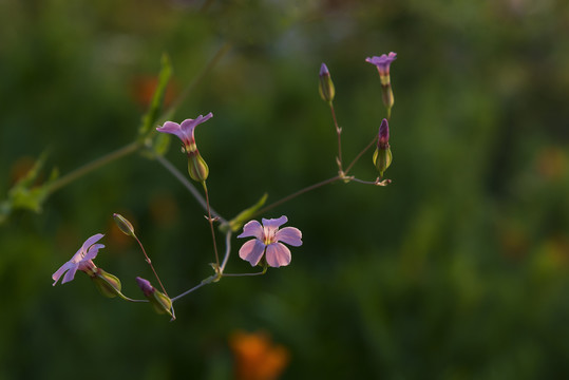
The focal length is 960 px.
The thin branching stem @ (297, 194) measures 0.001 meters across.
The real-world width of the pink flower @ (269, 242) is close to 0.015 meters.
